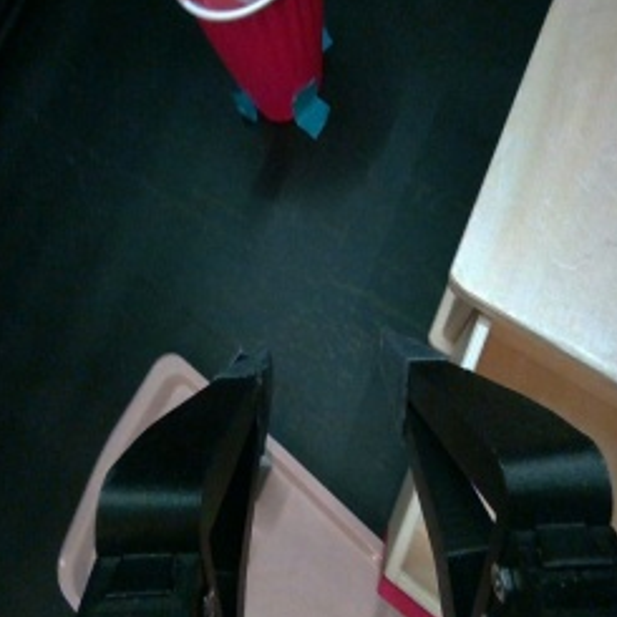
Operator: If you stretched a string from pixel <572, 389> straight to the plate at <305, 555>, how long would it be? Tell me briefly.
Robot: Looks like 18.7cm.
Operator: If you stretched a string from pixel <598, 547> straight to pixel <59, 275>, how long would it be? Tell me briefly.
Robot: Looks like 39.4cm.
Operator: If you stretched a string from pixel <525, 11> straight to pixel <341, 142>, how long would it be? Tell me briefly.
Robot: Looks like 16.5cm.
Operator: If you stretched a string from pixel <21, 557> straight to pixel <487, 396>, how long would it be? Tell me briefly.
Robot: Looks like 35.6cm.
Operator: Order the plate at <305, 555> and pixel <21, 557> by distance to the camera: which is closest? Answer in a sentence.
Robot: The plate at <305, 555> is nearer the lens.
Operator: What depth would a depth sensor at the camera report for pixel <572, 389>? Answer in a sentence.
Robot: It's roughly 24.4cm from the lens.
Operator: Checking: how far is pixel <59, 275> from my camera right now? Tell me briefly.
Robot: Close to 34.8cm.
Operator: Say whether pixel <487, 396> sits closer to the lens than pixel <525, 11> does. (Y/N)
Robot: Y.
